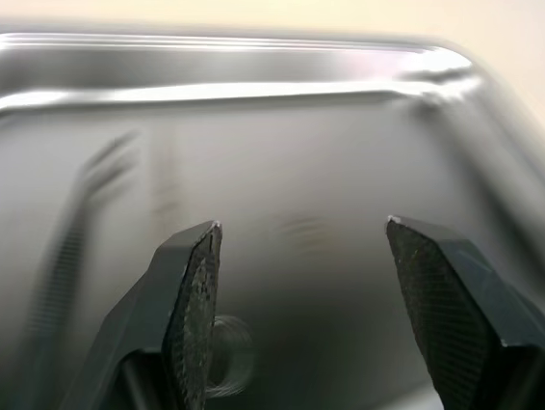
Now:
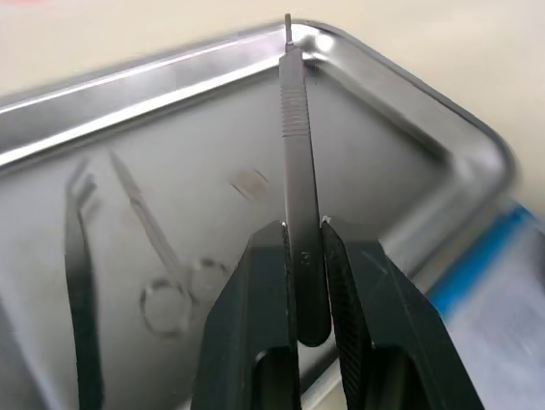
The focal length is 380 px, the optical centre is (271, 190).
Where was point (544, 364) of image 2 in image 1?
out of view
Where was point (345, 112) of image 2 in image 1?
[447, 175]
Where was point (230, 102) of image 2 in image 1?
[318, 118]
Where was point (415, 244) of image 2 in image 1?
hidden
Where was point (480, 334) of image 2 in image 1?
out of view
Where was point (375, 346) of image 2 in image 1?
on the gripper
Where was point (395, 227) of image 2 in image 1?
hidden
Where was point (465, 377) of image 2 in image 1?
on the gripper
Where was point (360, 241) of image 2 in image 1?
on the gripper
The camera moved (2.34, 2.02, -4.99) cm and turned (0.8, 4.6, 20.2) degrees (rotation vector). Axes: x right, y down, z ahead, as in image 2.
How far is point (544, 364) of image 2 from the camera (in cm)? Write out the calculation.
Match in image 1: out of view, so can't triangulate
Estimated depth: about 17.3 cm
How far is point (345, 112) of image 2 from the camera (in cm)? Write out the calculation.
Match in image 1: (447, 175)
Lens distortion: small
Corrected for the turn = (447, 175) rotated by (-0.8, -4.6, -20.2) degrees = (397, 128)
Disparity in x = 397 - 345 = 52 px
Pixels from centre = 397 - 271 = 126 px
Depth = (focal length * move right - pixels from centre * move ahead) / disparity = (380 * 2.34 - 126 * (-4.99)) / 52 = (889.2 - (-628.74)) / 52 = 1517.94 / 52 = 29.2 cm
